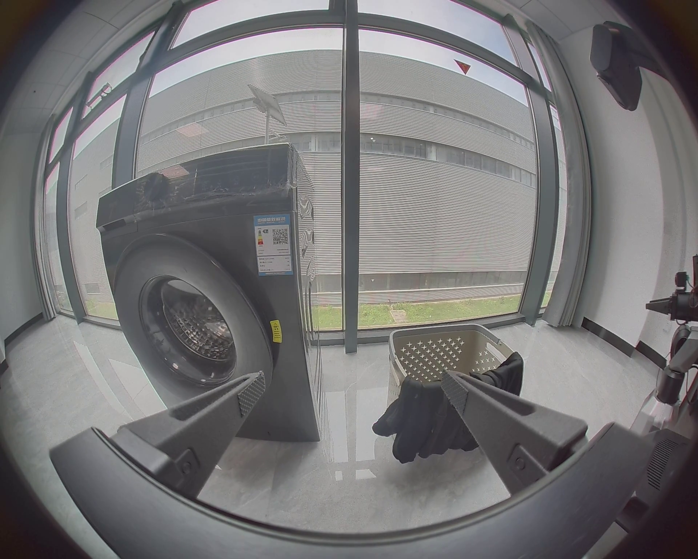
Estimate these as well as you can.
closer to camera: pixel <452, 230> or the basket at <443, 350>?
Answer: the basket at <443, 350>
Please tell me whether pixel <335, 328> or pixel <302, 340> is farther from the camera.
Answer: pixel <335, 328>
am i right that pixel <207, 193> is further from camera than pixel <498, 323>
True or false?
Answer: false
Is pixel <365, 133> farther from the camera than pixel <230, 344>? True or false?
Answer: true
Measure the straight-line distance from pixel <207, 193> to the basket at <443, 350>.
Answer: 0.819 m
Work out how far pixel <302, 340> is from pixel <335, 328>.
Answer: 0.739 m
